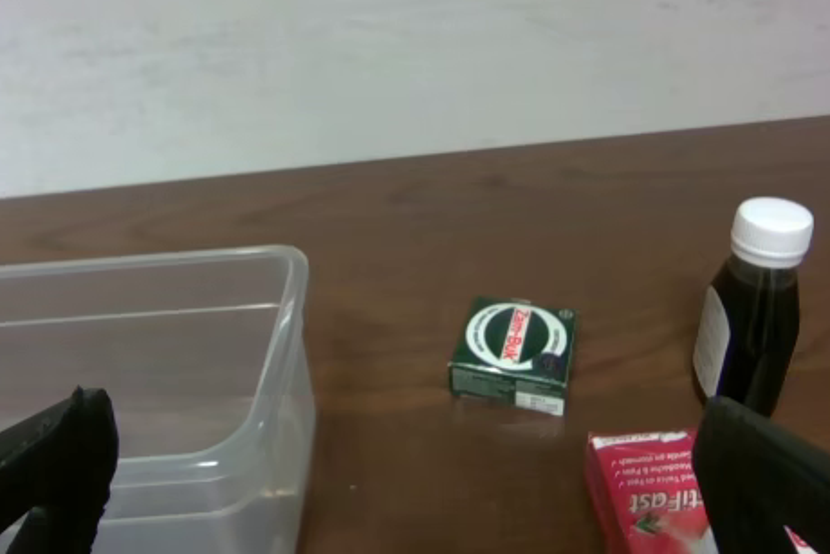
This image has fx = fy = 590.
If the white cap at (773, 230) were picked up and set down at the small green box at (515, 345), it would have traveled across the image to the left.
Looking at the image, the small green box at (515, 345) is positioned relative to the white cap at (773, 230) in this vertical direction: down.
